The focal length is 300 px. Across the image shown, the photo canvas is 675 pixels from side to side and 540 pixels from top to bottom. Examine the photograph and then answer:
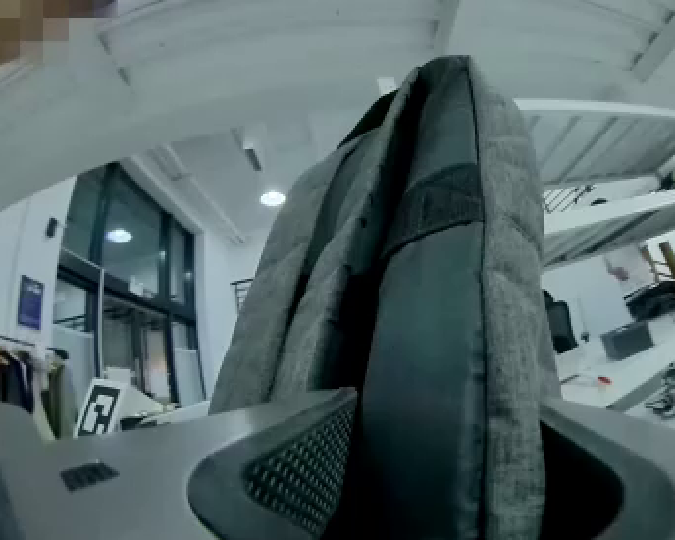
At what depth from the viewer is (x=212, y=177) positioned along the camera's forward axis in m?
4.17

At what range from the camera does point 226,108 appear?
154.8cm

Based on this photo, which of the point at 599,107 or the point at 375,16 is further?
the point at 375,16

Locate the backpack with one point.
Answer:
[434, 305]

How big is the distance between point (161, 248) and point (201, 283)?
848 mm

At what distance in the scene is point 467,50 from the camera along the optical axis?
1.25 metres

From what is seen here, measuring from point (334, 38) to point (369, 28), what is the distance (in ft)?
0.65

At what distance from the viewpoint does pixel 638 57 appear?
3.800 feet

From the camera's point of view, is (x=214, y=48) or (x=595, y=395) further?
(x=214, y=48)

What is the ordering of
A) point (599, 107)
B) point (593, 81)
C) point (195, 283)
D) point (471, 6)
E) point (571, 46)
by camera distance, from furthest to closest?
1. point (195, 283)
2. point (593, 81)
3. point (571, 46)
4. point (471, 6)
5. point (599, 107)

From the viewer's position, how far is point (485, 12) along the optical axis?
1136 mm

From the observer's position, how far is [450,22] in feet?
3.70

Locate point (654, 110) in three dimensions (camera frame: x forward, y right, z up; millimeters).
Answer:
(645, 1246, 649)

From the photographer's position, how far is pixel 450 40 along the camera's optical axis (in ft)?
3.92

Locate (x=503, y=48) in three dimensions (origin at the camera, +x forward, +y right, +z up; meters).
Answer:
(1.338, 0.943, 1.394)

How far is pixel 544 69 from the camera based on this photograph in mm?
1451

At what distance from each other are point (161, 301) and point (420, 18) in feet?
16.75

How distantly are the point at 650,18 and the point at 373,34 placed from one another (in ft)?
6.56
